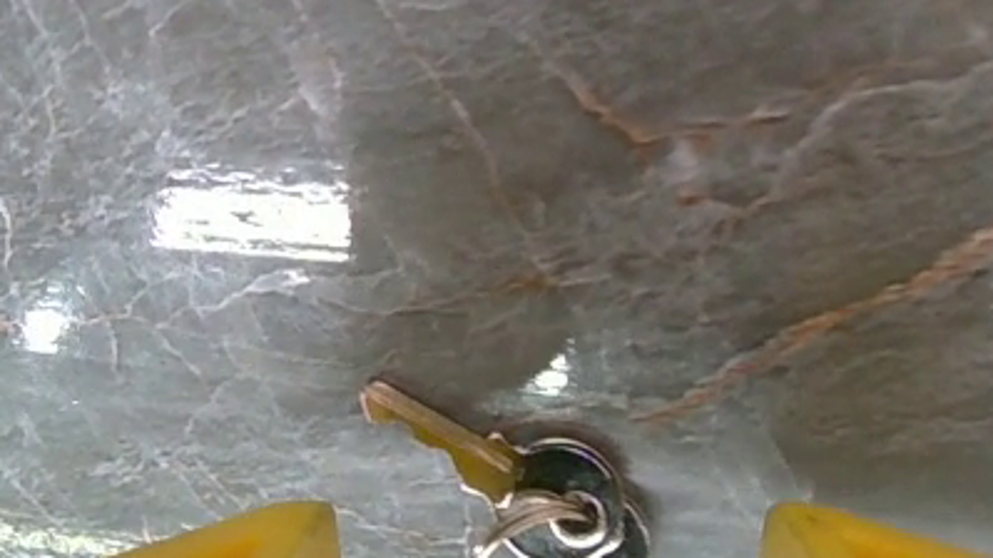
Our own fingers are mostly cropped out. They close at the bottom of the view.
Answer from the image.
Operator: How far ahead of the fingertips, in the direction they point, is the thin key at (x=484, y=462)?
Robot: Approx. 1.2 centimeters.
